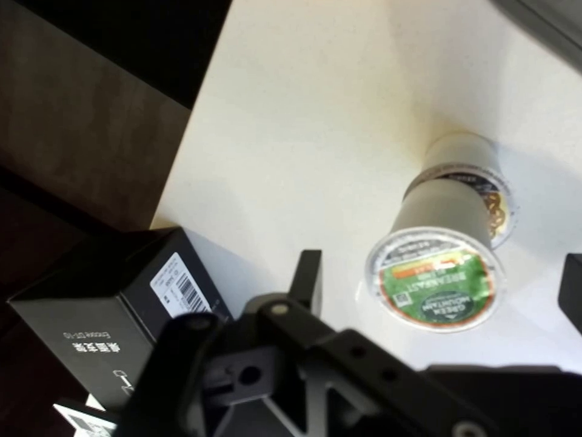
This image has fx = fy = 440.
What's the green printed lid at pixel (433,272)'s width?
1.8 inches
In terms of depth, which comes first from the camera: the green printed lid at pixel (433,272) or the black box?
The green printed lid, it seems.
